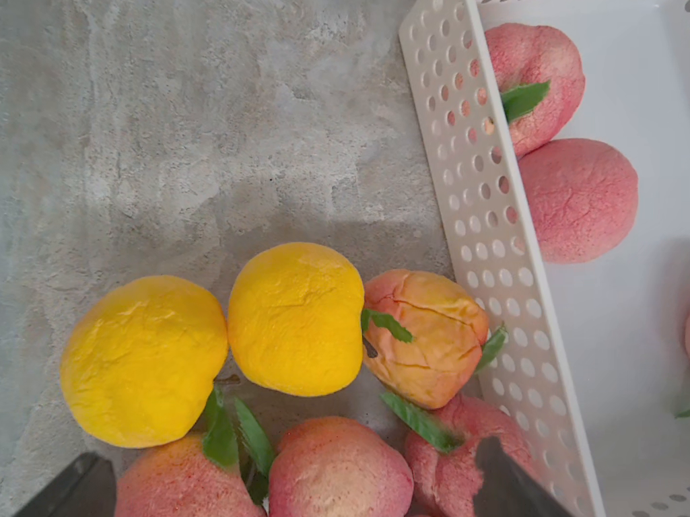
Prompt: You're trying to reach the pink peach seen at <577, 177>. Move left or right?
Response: right

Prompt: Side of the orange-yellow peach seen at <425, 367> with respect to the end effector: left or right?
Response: right

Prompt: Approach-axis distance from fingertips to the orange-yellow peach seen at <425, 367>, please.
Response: 10.2 cm

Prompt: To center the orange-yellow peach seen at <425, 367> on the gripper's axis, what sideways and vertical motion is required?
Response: right 6.1 cm; down 7.8 cm

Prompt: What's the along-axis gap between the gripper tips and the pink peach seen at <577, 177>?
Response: 16.0 cm

